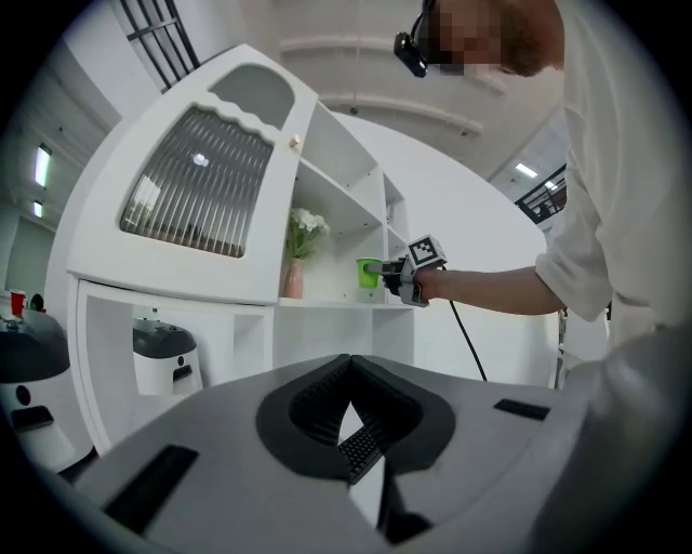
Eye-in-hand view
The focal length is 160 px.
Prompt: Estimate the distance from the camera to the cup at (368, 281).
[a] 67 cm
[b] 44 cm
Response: b

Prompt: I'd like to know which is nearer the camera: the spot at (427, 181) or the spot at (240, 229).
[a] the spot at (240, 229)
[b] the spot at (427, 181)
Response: a

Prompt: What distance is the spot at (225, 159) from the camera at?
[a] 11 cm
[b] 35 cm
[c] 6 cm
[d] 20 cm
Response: d

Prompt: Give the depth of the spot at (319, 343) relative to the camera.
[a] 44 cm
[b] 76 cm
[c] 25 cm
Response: b

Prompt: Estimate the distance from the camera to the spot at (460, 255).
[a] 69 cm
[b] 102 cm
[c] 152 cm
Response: b

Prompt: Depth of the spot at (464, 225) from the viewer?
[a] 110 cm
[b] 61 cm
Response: a

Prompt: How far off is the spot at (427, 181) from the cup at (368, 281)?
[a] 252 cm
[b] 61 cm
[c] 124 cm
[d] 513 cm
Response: c

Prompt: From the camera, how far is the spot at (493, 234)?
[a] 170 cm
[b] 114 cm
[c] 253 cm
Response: b

